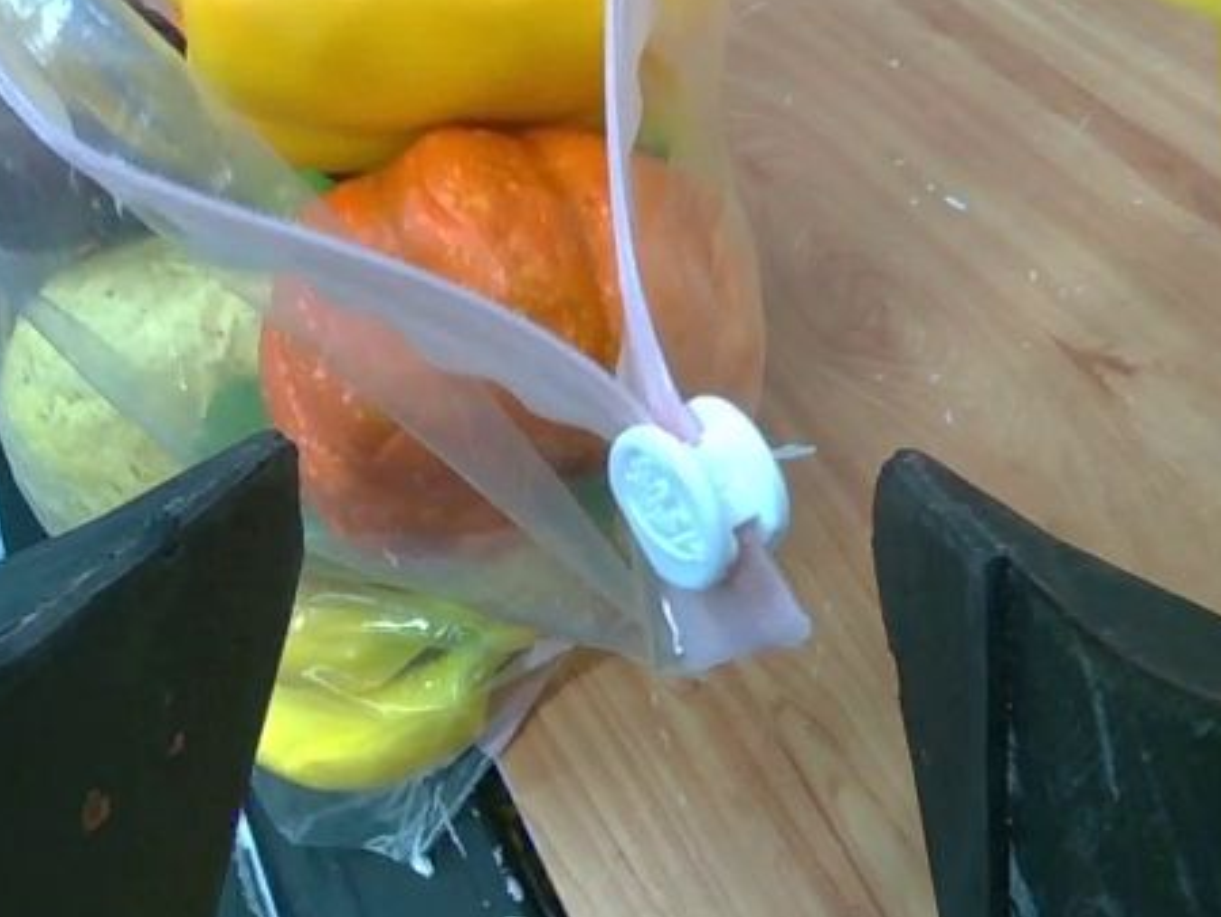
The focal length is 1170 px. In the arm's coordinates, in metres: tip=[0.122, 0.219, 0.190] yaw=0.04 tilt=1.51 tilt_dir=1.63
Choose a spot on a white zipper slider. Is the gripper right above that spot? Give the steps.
White zipper slider: pixel (704, 492)
Going straight down, the gripper lands at: (585, 465)
Offset right in the image: about 0.023 m
Offset up in the image: about -0.022 m
Image right, in the arm's axes = (cos(yaw), sin(yaw)) = (cos(0.04), sin(0.04)) = (0.999, 0.040)
Image up, in the arm's axes = (-sin(yaw), cos(yaw)) = (-0.040, 0.999)
Move = offset right * image right + offset up * image up = 0.023 * (0.999, 0.040) + (-0.022) * (-0.040, 0.999) = (0.024, -0.021) m
Goal = tip + move = (0.122, 0.219) + (0.024, -0.021) = (0.146, 0.198) m
Length of the move = sqrt(0.024^2 + (-0.021)^2) = 0.032 m
Lined up (within 0.02 m)? 0.032 >= 0.02, so no
